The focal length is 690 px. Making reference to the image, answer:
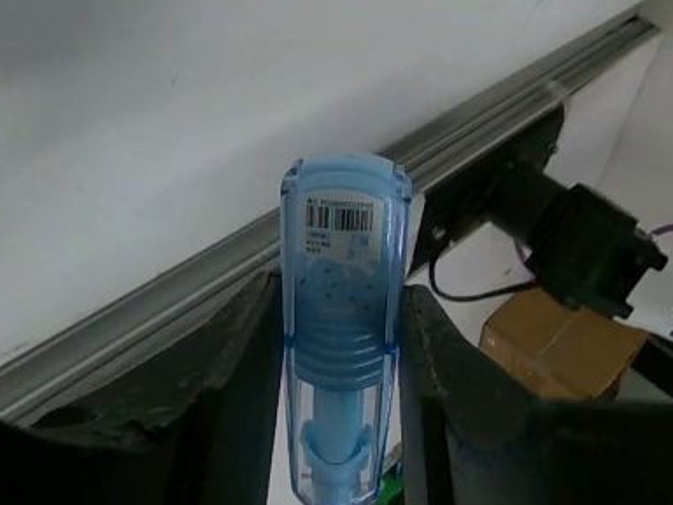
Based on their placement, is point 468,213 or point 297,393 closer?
point 297,393

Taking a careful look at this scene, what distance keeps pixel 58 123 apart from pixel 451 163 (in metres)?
0.33

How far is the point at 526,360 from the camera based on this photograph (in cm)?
87.0

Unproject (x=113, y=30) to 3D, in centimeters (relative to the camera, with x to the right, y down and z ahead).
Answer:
(-8.2, -8.1, 25.1)

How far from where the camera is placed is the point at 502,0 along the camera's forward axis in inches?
17.35

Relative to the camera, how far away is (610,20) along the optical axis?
0.65 meters

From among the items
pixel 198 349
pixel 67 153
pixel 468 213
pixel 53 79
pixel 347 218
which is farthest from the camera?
pixel 468 213

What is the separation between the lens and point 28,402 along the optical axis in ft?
1.12

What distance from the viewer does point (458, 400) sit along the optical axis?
8.1 centimetres

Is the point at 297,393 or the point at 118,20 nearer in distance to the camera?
the point at 297,393

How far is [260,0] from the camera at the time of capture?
0.29 meters

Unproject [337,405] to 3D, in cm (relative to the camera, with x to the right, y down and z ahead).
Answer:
(0.0, 3.3, 15.1)

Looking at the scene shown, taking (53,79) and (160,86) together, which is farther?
(160,86)

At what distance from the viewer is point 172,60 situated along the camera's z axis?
11.01 inches

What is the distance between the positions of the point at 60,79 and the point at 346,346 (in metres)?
0.17

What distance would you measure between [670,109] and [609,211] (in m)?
0.32

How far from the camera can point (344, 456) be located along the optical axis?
0.16 meters

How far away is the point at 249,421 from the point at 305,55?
0.26 m

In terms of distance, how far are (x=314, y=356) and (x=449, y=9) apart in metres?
0.32

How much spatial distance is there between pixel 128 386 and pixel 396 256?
0.217 feet

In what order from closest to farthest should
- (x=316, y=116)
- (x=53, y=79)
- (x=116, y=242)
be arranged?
(x=53, y=79), (x=116, y=242), (x=316, y=116)

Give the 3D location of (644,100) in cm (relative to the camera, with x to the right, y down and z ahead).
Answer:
(35.7, -17.6, 77.3)

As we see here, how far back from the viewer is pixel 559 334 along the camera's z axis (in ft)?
2.89
